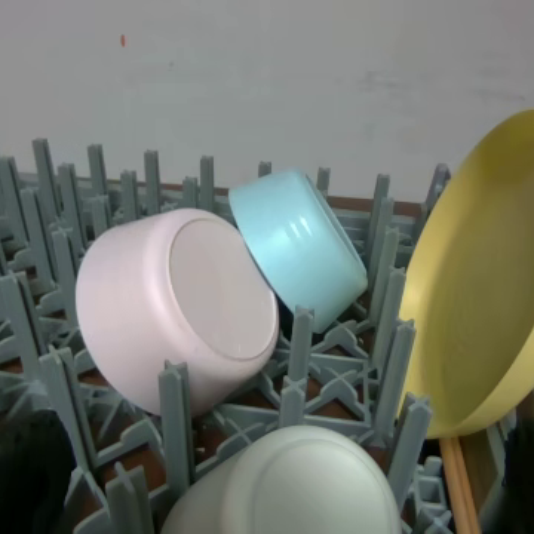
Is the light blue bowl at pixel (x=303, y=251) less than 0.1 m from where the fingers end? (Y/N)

N.

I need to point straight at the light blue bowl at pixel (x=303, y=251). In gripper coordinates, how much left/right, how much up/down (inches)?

0.4 right, 1.7 down

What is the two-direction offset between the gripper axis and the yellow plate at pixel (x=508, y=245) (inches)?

4.8 right, 1.3 down

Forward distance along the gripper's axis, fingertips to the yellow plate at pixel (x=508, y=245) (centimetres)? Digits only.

17.3

